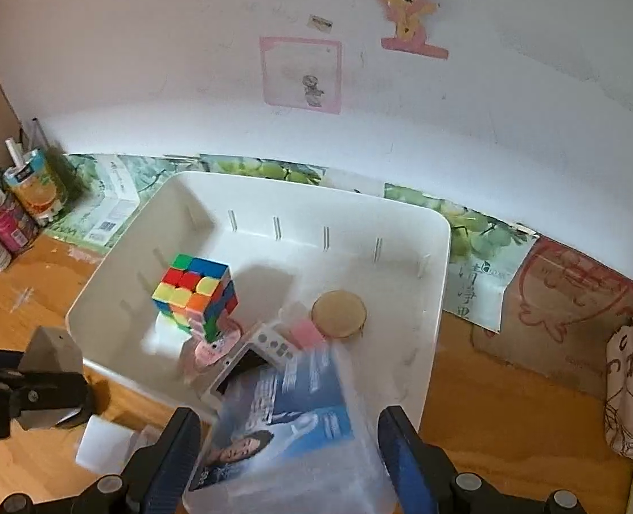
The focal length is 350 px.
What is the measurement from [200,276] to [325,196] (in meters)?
0.146

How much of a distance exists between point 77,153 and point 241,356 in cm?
45.0

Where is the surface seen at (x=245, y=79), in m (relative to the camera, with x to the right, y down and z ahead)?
(-0.062, -0.170, 0.298)

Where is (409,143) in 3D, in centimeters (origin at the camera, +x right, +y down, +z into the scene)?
(8.1, -10.1, 29.1)

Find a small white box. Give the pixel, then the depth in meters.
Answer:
[103, 440], 0.241 meters

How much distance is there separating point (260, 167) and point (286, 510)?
344 mm

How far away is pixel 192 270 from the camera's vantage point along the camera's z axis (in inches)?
12.00

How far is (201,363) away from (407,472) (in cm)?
26.8

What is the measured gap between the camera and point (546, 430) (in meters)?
0.262

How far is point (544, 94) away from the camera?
0.204 meters

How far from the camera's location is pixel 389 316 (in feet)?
1.139

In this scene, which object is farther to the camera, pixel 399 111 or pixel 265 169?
pixel 265 169

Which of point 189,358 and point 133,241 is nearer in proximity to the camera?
point 189,358

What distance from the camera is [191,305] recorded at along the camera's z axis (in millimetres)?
281

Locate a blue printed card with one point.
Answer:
[285, 432]

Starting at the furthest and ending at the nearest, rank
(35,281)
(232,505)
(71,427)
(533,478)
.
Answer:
(35,281) > (71,427) > (533,478) > (232,505)

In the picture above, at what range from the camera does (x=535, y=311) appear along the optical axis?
13.54 inches

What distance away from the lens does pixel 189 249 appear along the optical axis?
421 millimetres

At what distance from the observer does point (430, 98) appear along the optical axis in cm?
25.2
